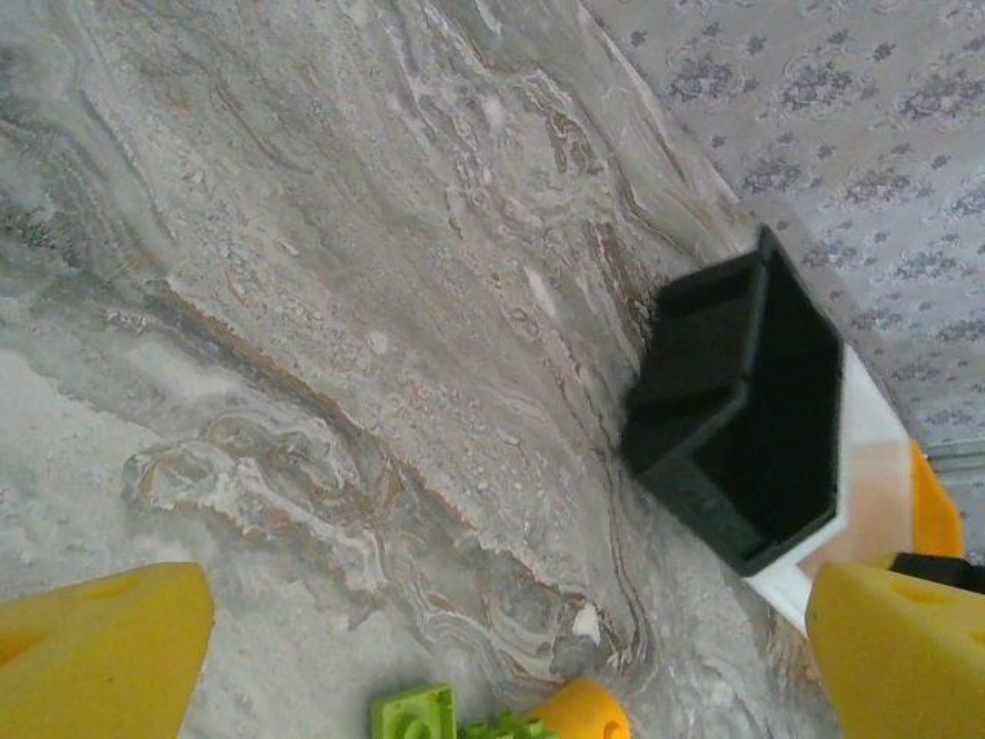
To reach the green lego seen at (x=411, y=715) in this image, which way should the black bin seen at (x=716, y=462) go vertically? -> down
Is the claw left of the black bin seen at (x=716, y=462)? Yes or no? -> yes
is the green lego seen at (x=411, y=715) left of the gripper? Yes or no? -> yes
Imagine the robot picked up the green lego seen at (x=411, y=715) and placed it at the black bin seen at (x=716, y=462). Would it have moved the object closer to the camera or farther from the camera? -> farther
